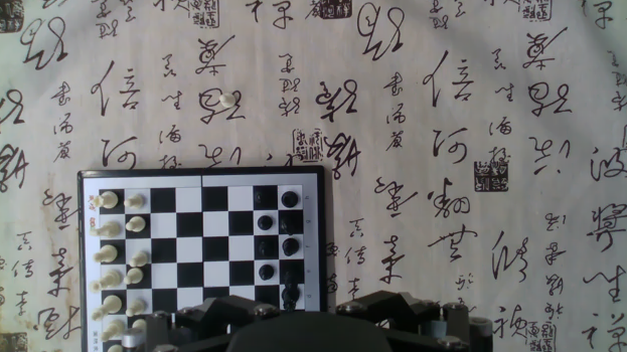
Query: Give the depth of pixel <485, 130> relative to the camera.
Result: Roughly 0.424 m.
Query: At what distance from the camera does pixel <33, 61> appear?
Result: Roughly 0.416 m from the viewpoint.
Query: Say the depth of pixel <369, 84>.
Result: Maybe 0.422 m.
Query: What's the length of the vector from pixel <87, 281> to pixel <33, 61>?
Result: About 0.205 m.
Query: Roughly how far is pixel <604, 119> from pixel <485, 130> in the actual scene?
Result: Roughly 0.111 m in a straight line.
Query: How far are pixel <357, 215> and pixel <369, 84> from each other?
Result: Somewhere around 0.123 m.
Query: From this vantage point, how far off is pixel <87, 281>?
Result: Roughly 0.409 m from the viewpoint.
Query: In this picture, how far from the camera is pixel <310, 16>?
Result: I'd estimate 0.421 m.
